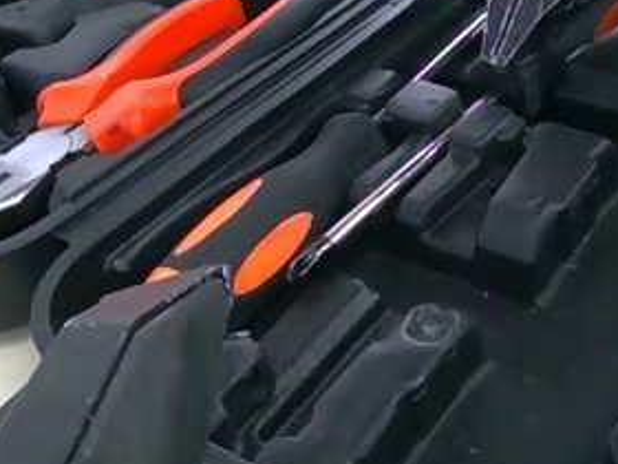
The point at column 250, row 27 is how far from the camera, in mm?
Estimated at 278 mm.
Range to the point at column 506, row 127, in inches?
It's roughly 9.3 in from the lens.
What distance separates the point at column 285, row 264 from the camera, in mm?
The point at column 285, row 264 sits about 210 mm away.
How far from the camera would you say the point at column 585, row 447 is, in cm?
About 17.0 cm from the camera.
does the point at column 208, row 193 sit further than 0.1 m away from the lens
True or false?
true
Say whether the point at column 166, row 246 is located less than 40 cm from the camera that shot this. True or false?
true
